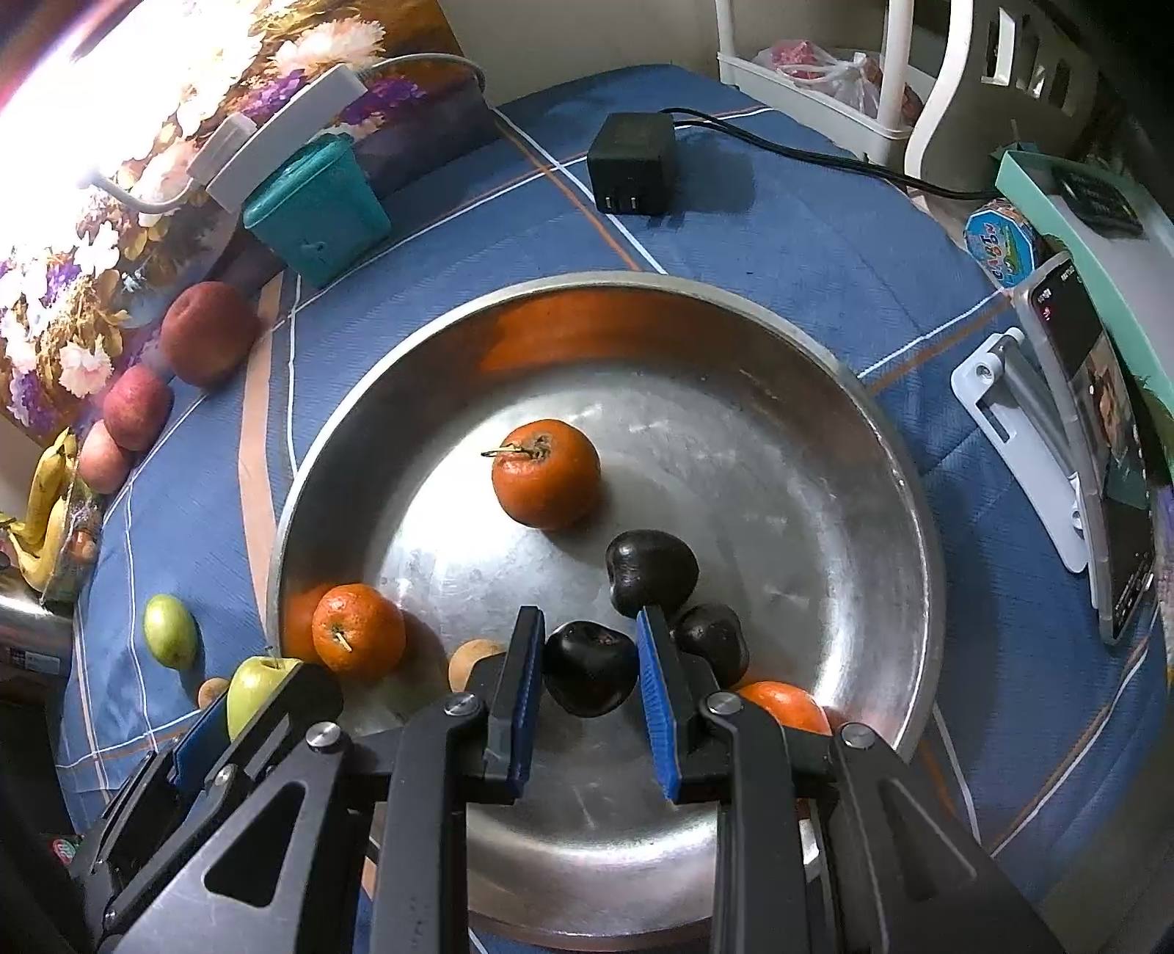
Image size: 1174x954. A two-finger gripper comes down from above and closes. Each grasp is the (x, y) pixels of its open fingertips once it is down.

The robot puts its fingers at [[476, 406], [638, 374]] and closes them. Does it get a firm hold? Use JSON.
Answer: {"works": false, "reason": "misses"}

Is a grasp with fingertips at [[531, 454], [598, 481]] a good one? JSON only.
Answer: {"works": false, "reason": "too_narrow"}

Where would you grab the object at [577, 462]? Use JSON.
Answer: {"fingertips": [[489, 538], [621, 437]]}

